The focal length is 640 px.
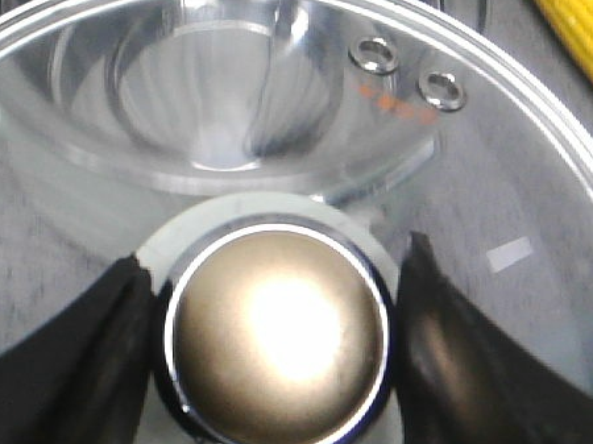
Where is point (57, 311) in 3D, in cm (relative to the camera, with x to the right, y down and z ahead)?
(-12.6, 4.7, 34.5)

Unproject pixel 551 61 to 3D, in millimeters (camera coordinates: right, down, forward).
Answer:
(179, -113, 451)

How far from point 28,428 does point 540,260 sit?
1.188ft

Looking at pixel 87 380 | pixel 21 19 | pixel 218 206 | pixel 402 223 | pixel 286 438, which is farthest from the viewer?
pixel 402 223

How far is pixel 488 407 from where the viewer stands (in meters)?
0.085

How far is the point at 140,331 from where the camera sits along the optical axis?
106mm

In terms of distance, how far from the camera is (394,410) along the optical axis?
0.118 meters

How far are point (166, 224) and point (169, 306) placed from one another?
2.5 centimetres

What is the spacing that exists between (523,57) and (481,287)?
17.8 centimetres

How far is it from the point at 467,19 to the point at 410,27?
0.344 feet

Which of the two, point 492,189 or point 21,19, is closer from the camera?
point 21,19

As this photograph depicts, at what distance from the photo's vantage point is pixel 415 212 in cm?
39.1

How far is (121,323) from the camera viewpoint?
0.324 feet

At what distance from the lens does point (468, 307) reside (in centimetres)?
10.0

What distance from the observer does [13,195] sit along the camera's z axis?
0.367 meters

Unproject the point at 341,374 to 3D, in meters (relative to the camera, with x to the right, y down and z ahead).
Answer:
(0.007, 0.025, 0.109)

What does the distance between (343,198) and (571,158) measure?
0.101 m

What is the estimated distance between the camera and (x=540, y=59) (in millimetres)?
451

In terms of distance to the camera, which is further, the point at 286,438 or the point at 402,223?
the point at 402,223

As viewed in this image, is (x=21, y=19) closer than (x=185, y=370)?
No

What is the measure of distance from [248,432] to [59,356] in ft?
0.115

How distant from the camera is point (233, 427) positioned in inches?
4.14

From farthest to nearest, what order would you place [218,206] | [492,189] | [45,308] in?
[492,189], [45,308], [218,206]
